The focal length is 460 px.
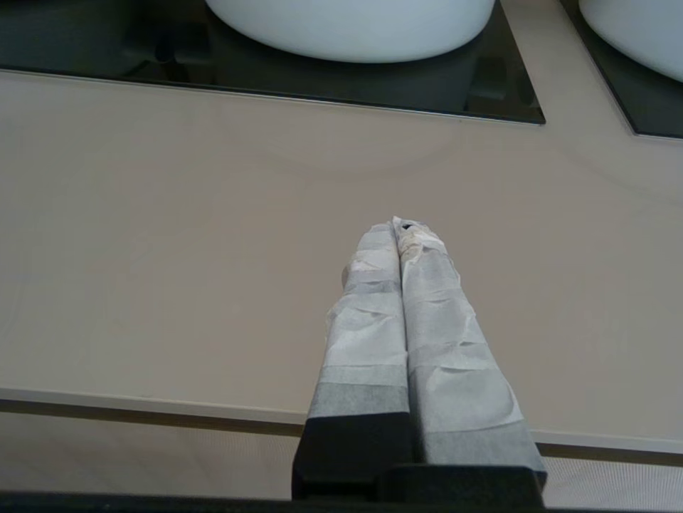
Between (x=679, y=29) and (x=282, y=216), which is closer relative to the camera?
(x=282, y=216)

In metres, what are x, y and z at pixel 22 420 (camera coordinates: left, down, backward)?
(0.173, 0.089, -0.253)

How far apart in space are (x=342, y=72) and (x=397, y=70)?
0.186ft

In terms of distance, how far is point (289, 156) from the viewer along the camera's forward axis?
37.6 centimetres

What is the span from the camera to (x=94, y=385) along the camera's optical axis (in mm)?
251

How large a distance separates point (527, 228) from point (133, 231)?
282mm

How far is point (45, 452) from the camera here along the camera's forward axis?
26.8 centimetres

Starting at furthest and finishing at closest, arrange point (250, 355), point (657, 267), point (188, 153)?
point (188, 153) → point (657, 267) → point (250, 355)

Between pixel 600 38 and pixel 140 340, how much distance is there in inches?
22.81

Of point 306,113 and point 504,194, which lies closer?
point 504,194

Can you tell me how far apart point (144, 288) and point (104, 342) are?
0.04 m

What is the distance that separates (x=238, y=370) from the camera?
0.847 feet

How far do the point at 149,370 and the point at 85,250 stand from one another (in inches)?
4.17

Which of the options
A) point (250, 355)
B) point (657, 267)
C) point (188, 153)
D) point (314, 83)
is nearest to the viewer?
point (250, 355)

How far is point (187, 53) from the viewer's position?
1.550 ft

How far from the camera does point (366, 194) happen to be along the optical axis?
1.150 feet

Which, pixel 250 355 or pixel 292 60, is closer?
pixel 250 355

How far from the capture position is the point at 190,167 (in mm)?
365

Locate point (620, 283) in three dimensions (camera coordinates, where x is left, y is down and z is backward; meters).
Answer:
(-0.191, 0.019, -0.303)

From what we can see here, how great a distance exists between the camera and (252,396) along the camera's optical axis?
0.25 metres

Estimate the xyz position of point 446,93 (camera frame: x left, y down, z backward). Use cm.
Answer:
(-10.2, -15.8, -44.1)

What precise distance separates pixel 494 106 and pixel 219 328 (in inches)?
12.86

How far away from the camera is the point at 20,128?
39.0 centimetres
